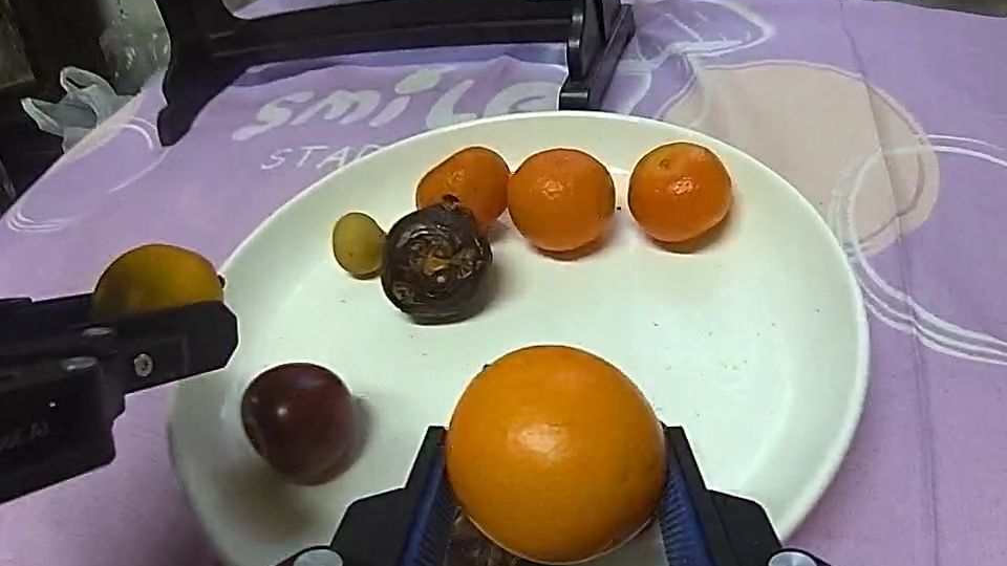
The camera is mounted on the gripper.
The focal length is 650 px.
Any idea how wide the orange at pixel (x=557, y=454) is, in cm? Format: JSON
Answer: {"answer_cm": 4}
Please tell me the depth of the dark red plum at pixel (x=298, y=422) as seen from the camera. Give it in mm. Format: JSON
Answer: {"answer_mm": 189}
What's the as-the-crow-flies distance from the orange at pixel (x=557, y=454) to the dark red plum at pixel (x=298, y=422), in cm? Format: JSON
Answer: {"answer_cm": 13}
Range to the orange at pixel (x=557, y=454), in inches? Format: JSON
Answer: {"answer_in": 4}
